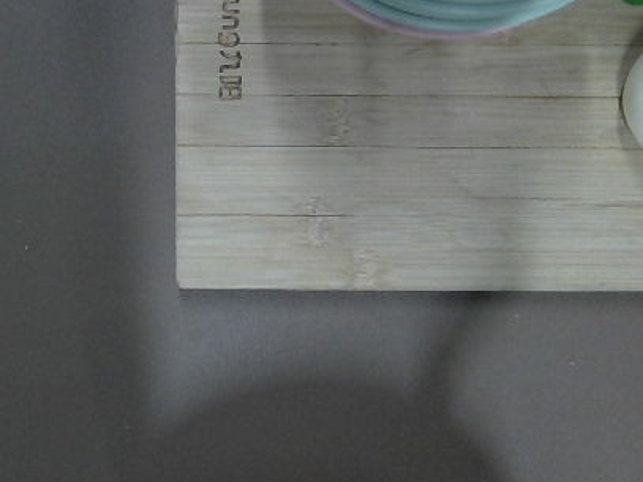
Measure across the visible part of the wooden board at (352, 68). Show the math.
Real size ≈ 19.9 cm
Endpoints: (176, 68), (626, 68)
Size in pixels = 626 - 176 = 450 px
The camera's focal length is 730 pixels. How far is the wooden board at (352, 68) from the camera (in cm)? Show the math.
Depth = focal length * real size / size in pixels = 730 * 19.9 / 450 = 32.3 cm
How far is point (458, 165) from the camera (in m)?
0.327
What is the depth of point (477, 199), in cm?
32.8
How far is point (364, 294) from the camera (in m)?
0.338
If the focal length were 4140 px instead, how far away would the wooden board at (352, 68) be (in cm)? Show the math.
Depth = focal length * real size / size in pixels = 4140 * 19.9 / 450 = 183.1 cm
